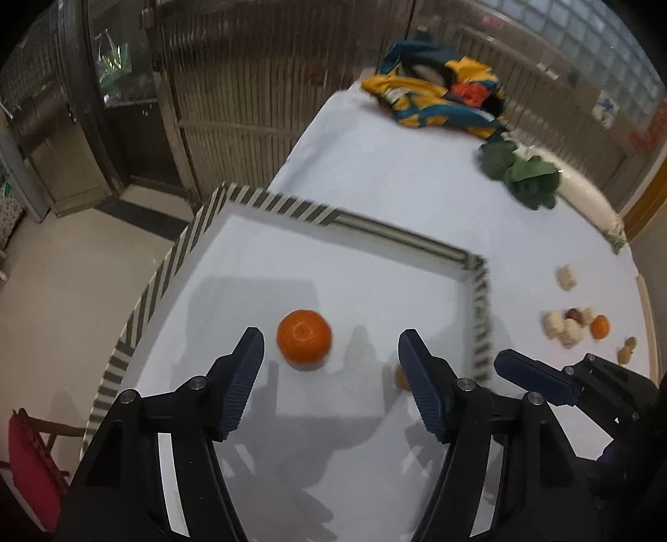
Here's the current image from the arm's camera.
In the depth comparison of point 467,177 and point 236,444, the closer one is point 236,444.
The distance separating point 467,177 and point 213,133 is roughly 33.3 inches.
The distance between the lens and point 381,367 is 6.5 inches.
Point 242,272 has a depth from the camera of 7.6 inches.
Point 448,186 appears at a camera distance of 11.1 inches.
The estimated depth of point 192,197 from the camera is 43.2 inches.
